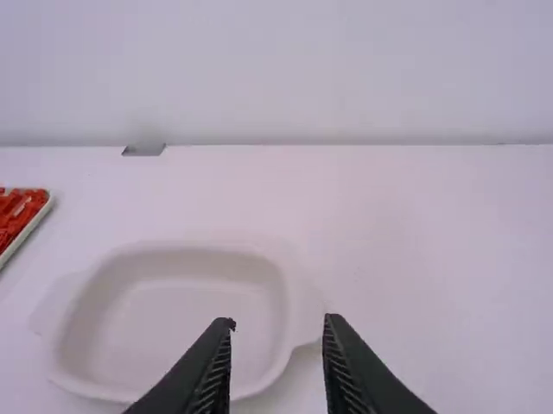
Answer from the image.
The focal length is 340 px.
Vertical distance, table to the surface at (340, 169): 0 mm
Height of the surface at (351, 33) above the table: 162 mm
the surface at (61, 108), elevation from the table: 57 mm
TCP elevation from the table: 192 mm
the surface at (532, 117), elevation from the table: 39 mm
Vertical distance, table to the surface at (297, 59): 128 mm
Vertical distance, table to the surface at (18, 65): 124 mm
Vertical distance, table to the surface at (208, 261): 21 mm
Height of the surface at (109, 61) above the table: 129 mm
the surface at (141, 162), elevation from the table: 0 mm
